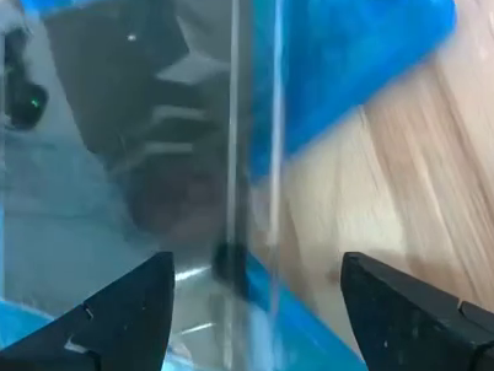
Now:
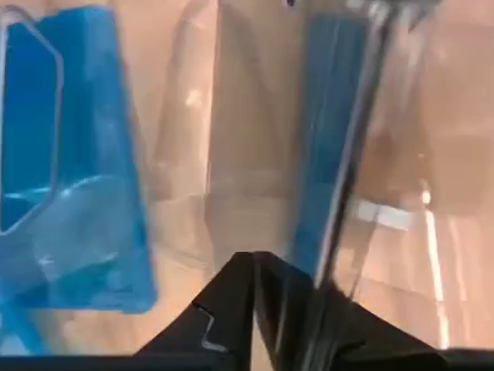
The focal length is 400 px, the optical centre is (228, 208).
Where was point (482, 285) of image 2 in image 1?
out of view
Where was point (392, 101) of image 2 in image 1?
out of view
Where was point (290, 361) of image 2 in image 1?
on the gripper
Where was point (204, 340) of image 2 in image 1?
on the gripper
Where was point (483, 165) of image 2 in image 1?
out of view
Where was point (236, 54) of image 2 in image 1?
out of view
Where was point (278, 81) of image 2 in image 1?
out of view
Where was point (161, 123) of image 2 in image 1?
out of view
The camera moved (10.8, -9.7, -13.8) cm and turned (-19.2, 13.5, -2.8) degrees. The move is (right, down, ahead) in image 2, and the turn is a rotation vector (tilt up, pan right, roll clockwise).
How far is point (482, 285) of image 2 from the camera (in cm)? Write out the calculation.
In image 1: out of view, so can't triangulate
Depth by eye ≈ 18.4 cm
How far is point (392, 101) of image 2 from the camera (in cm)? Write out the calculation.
In image 1: out of view, so can't triangulate
Depth by eye ≈ 18.0 cm
